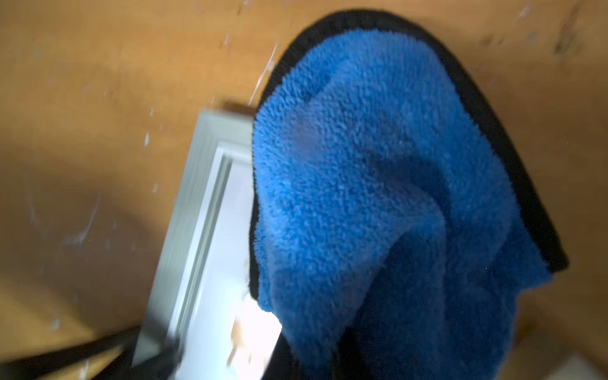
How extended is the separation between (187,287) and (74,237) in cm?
12.7

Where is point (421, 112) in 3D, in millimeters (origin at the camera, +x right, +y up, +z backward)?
(47, 28, -84)

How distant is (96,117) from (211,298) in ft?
0.583

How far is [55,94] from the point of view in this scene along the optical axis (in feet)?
0.650

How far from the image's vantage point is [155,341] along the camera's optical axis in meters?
0.133

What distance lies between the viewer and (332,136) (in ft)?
0.250

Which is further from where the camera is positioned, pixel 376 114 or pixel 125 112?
pixel 125 112

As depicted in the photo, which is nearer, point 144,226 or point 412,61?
point 412,61

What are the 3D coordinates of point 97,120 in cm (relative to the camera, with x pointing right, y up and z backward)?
(-17.7, 5.5, -18.3)

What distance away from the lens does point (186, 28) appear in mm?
168

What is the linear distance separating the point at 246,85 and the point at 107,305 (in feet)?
0.621

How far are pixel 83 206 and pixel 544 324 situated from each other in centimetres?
31.6

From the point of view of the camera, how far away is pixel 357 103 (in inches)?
3.10

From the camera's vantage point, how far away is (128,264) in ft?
0.532

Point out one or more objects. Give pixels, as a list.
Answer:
- cloth (378, 197)

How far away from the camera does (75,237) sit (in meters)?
0.177

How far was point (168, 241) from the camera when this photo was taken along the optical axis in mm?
137

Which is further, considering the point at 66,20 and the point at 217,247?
the point at 66,20
